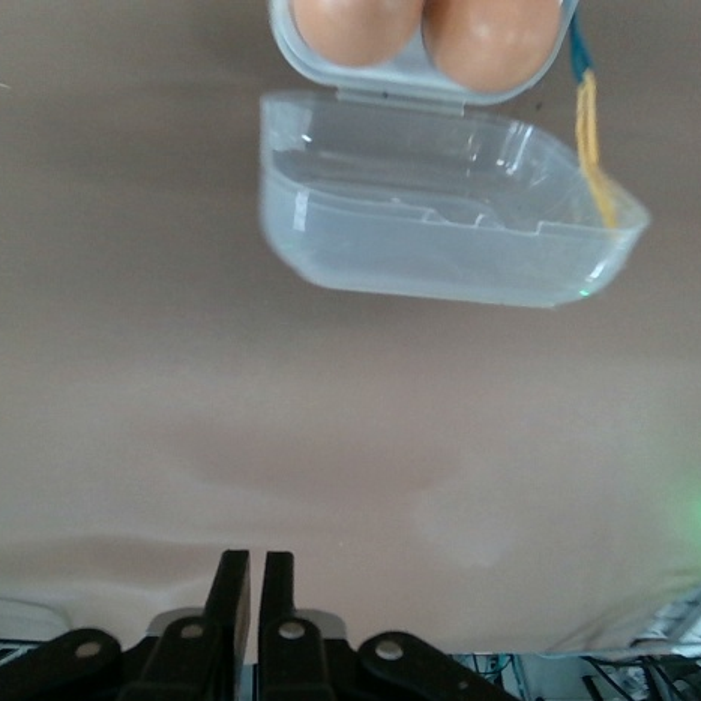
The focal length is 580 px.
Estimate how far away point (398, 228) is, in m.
0.140
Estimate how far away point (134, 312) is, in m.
0.321
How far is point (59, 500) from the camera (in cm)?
44.4
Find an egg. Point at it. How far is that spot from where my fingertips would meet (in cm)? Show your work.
Where the fingertips would meet: at (257, 586), depth ≈ 16.4 cm
Egg: at (355, 33), depth ≈ 18.1 cm
Ahead = object depth − fingertip depth = 18.1 − 16.4 = 1.7 cm
Right of the fingertips ≈ 2.9 cm
Down from the fingertips ≈ -16.7 cm
Straight-line distance = √(ahead² + right² + down²) = √(1.7² + 2.9² + (-16.7)²) = 17.0 cm
